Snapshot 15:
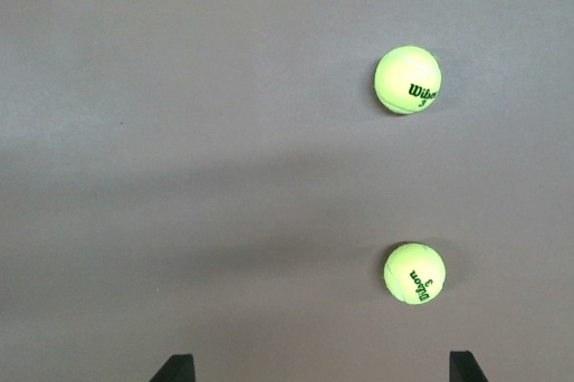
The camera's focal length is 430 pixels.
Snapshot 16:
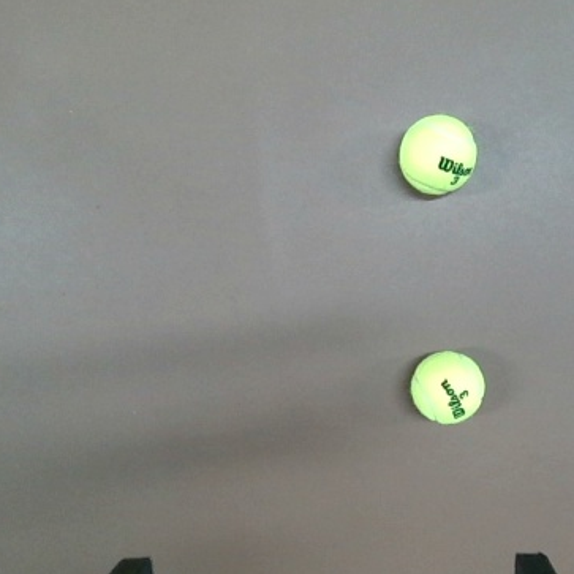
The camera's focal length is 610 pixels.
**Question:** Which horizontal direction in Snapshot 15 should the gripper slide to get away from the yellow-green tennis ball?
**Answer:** Left.

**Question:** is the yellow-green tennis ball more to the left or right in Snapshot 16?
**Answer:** Right.

